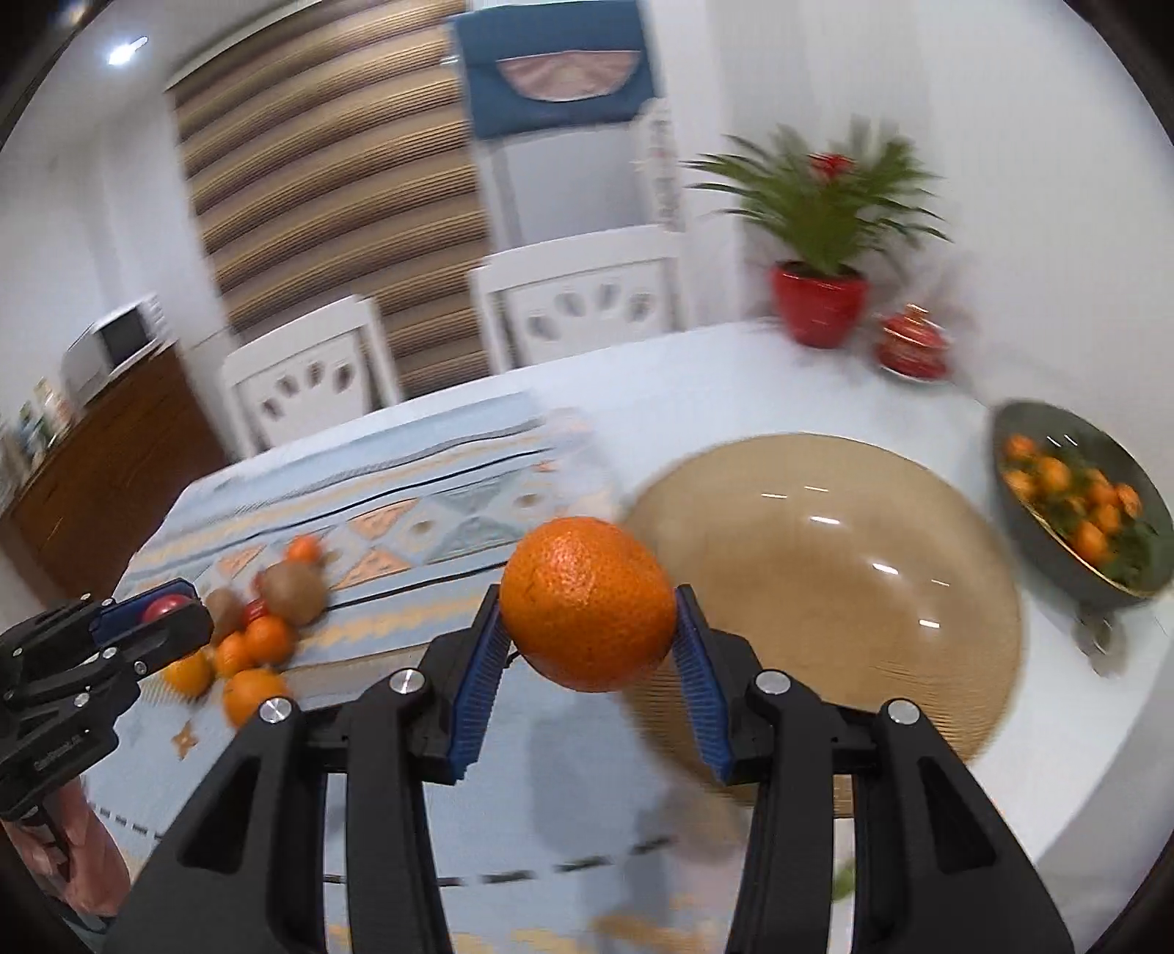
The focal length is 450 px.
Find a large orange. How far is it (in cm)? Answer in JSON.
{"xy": [588, 604], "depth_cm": 9.3}
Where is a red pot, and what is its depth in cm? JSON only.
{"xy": [817, 310], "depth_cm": 53.5}
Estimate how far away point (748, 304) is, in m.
0.691
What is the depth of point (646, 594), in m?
0.097
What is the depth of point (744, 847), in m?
0.164
